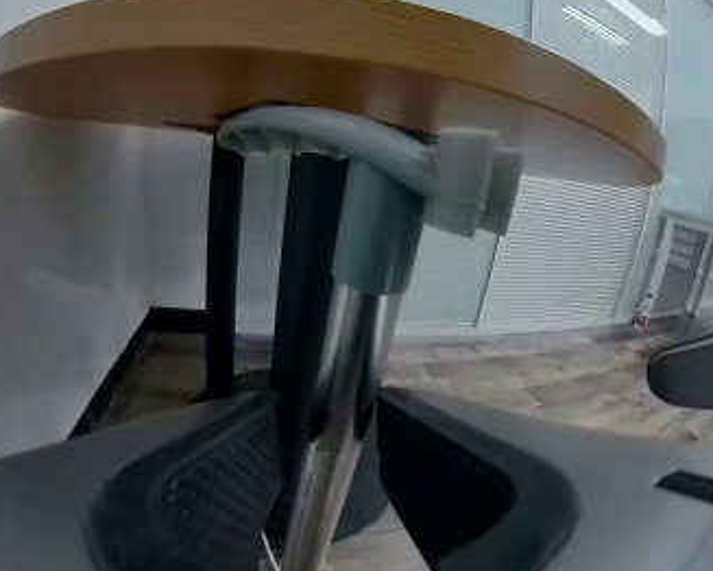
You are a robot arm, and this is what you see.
estimated depth of the point at x=598, y=378 - 1253 millimeters.
measured depth of the point at x=611, y=219 - 1453 millimeters.
metal pole pixel - x=332, y=395
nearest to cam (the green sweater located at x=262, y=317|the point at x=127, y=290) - Not in this picture.
